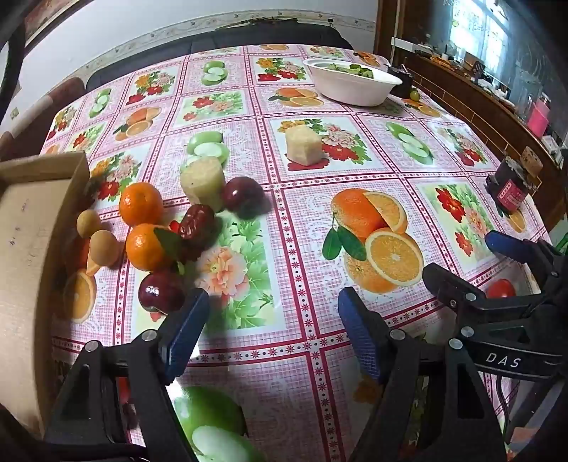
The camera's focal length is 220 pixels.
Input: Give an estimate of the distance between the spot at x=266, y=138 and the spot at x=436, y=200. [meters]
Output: I get 0.19 meters.
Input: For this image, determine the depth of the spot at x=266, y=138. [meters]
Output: Its depth is about 0.22 meters.
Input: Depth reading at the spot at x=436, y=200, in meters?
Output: The camera is 0.17 meters from the spot at x=436, y=200.
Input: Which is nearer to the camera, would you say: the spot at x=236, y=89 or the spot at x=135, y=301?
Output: The spot at x=135, y=301 is closer to the camera.
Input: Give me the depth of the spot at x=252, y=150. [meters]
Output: 0.20 meters or so.
